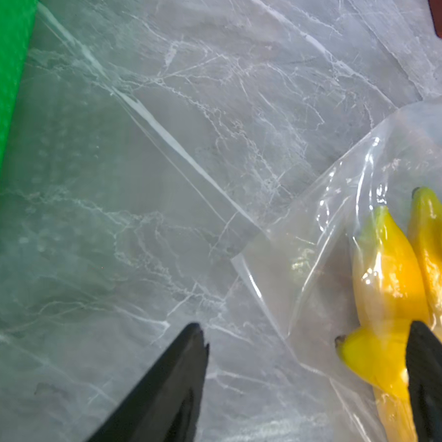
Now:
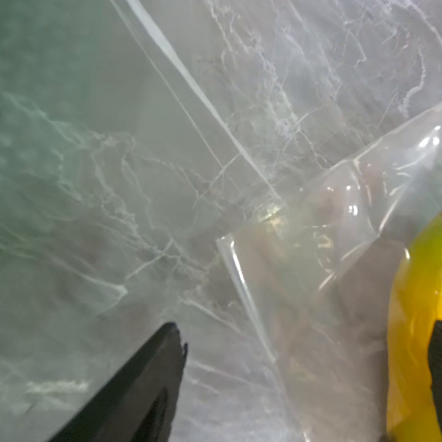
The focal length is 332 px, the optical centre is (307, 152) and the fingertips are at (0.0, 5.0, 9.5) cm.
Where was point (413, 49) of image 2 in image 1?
[360, 106]
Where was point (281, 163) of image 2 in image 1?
[269, 212]
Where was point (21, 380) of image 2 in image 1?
[105, 397]
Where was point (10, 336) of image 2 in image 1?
[94, 367]
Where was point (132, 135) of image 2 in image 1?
[160, 212]
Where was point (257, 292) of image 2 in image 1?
[264, 291]
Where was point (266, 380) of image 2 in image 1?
[279, 379]
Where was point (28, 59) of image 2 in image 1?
[87, 173]
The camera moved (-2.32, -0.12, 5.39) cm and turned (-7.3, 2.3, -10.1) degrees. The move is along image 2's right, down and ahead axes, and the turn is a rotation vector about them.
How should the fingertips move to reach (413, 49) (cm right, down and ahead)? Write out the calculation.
Same point in image 1: (360, 106)
Lens distortion: small
Corrected for the turn = (360, 106) rotated by (7.3, -2.3, 10.1) degrees = (359, 72)
Shift in x = 359 - 413 = -54 px
Pixels from centre = 359 - 307 = 52 px
Depth = (focal length * move right - pixels from centre * move ahead) / shift = (332 * (-2.32) - 52 * 5.39) / (-54) = (-770.24 - 280.28) / (-54) = -1050.52 / (-54) = 19.5 cm
Right of the camera: about 6.2 cm
Down from the camera: about -5.6 cm
From the fingertips = (right, down, depth) - fingertips = (6.2, -5.6, 19.5) - (0.0, 5.0, 9.5) = (6.2, -10.6, 10.0) cm
Between the fingers? no
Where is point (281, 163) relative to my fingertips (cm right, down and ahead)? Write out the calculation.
Same point in image 1: (269, 212)
Lens distortion: small
Corrected for the turn = (269, 212) rotated by (7.3, -2.3, 10.1) degrees = (250, 161)
Shift in x = 250 - 281 = -31 px
Pixels from centre = 250 - 307 = -57 px
Depth = (focal length * move right - pixels from centre * move ahead) / shift = (332 * (-2.32) - (-57) * 5.39) / (-31) = (-770.24 - (-307.23)) / (-31) = -463.01 / (-31) = 14.9 cm
Right of the camera = (x - centre x) * depth / focal length = (281 - 307) * 14.9 / 332 = -1.2 cm
Down from the camera = (y - centre y) * depth / focal length = (163 - 152) * 14.9 / 332 = 0.5 cm
From the fingertips = (right, down, depth) - fingertips = (-1.2, 0.5, 14.9) - (0.0, 5.0, 9.5) = (-1.2, -4.5, 5.4) cm
Between the fingers? no
